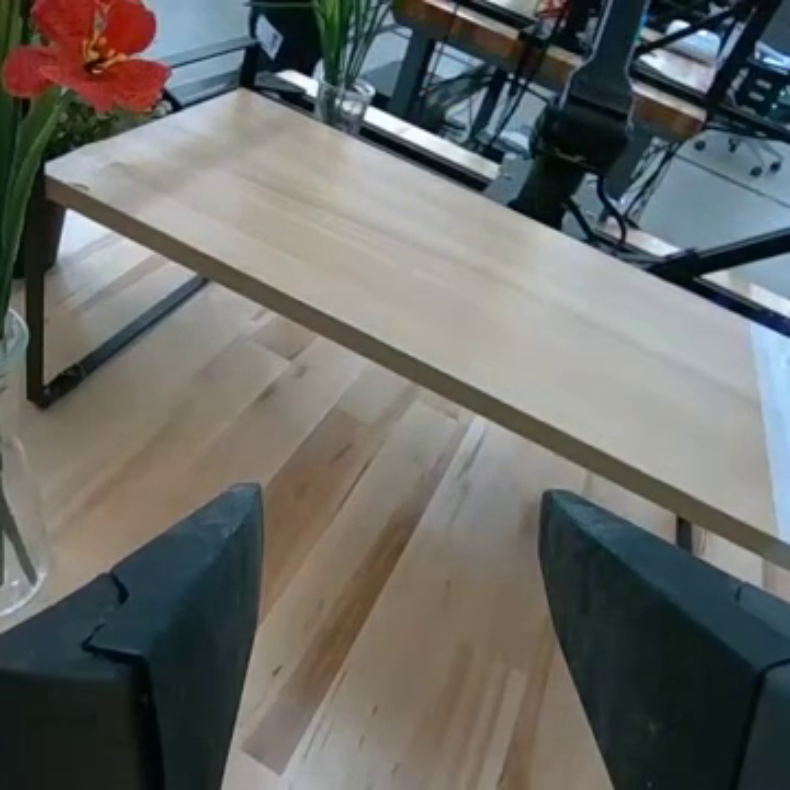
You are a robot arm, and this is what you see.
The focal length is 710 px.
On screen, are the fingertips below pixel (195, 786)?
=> no
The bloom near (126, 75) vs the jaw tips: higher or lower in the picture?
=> higher
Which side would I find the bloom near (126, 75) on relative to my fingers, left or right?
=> left
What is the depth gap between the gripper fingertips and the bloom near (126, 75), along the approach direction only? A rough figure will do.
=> 3 inches
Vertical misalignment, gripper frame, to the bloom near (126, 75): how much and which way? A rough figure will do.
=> up by 3 inches
